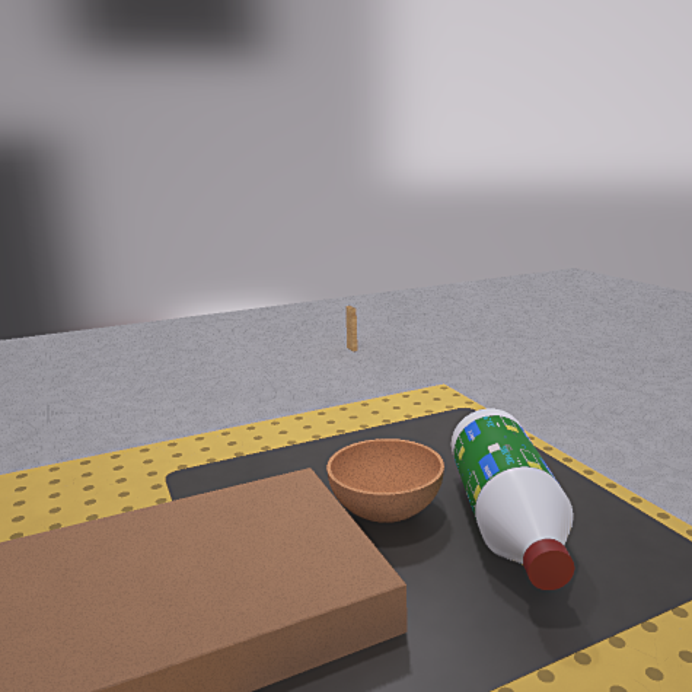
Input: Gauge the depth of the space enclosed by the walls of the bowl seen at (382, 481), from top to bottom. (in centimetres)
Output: about 3.9 cm
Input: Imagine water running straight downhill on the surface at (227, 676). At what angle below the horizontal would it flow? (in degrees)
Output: about 90 deg
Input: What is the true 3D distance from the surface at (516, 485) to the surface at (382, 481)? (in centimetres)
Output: about 15.5 cm
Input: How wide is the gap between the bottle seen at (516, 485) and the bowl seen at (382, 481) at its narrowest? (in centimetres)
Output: about 1.5 cm
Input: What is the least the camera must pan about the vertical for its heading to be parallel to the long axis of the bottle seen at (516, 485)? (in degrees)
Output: about 0 deg
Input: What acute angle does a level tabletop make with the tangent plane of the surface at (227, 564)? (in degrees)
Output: about 0 deg
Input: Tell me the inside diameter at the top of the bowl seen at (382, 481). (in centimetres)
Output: about 9.2 cm
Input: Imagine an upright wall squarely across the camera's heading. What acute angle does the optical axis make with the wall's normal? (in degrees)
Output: about 17 deg
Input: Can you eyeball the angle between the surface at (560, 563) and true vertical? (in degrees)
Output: about 0 deg
